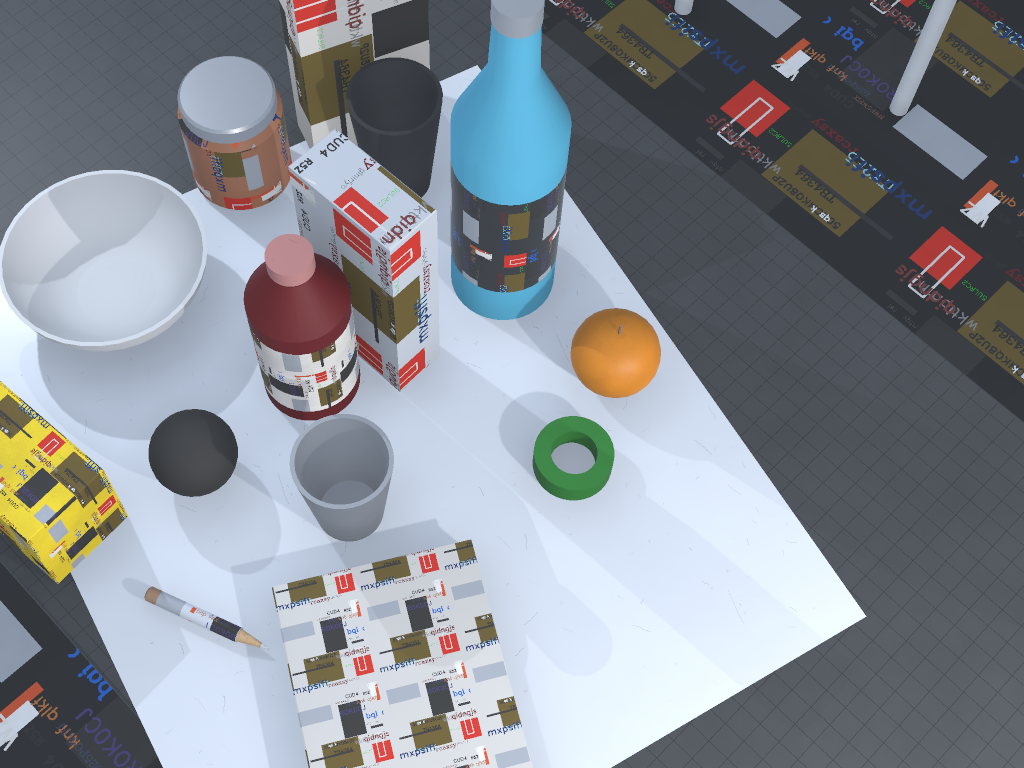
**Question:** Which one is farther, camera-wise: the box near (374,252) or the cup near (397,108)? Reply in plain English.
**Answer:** Probably the cup.

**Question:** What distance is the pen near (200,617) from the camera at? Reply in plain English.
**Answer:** Around 0.96 m.

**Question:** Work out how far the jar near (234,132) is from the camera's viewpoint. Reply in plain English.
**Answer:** It's 1.02 m away.

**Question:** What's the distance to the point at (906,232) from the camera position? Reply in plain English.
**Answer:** The depth is 2.21 m.

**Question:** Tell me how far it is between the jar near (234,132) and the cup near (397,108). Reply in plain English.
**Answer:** Roughly 0.13 m in a straight line.

